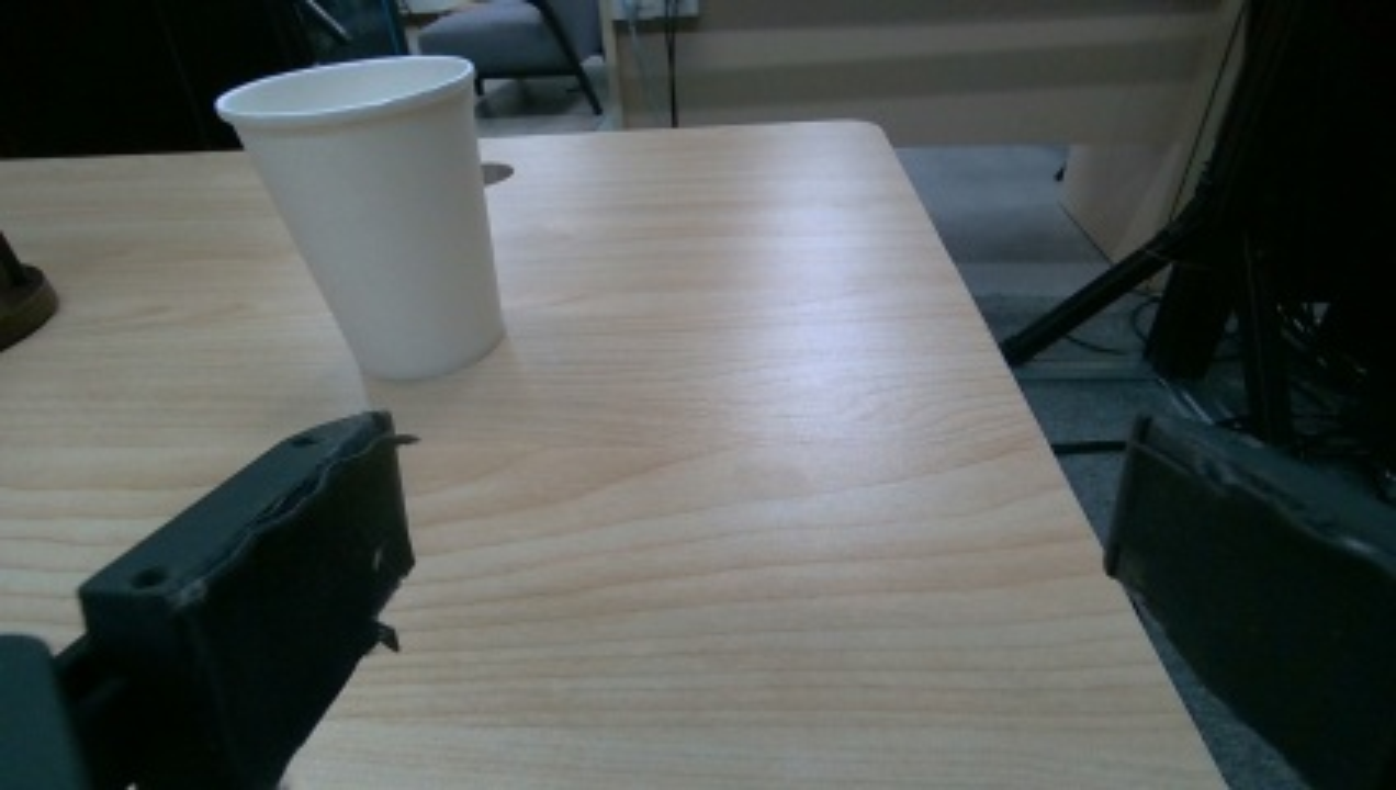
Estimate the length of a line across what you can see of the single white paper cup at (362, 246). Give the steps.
Physical span ≈ 10.7 cm
Endpoints: (342, 65), (377, 376)
Span in pixels = √((377 − 342)² + (376 − 65)²) = 313 px
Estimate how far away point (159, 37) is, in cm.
118.9
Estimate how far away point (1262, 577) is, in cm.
6.6
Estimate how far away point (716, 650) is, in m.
0.151
